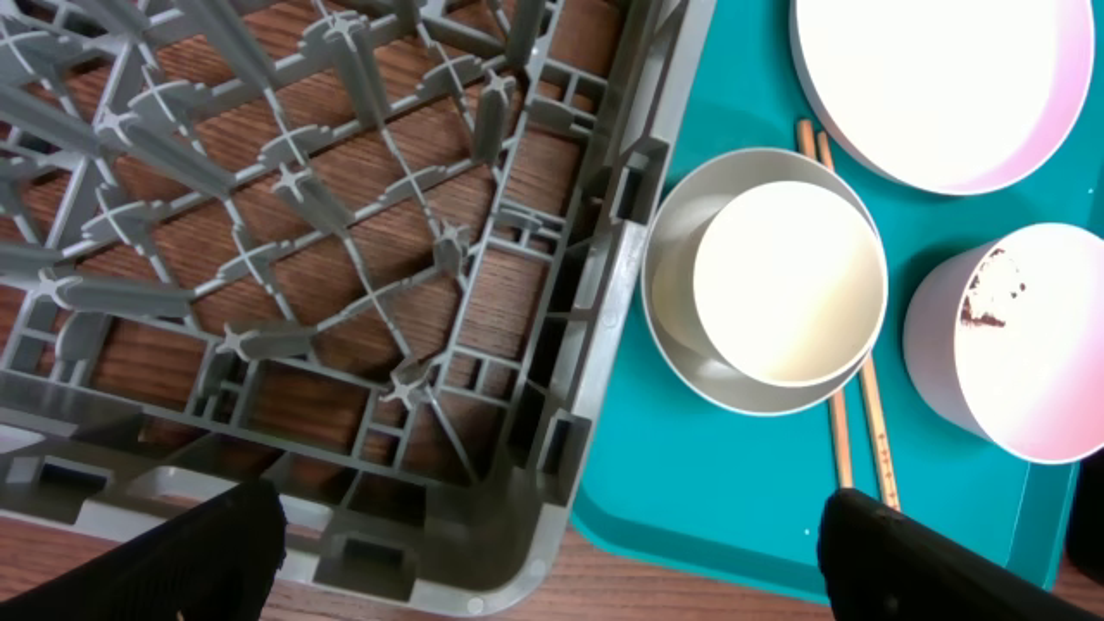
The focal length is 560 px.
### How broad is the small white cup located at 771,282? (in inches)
3.1

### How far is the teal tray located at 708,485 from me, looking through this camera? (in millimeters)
292

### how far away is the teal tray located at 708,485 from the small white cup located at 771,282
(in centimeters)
13.2

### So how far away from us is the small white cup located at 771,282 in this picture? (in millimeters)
208

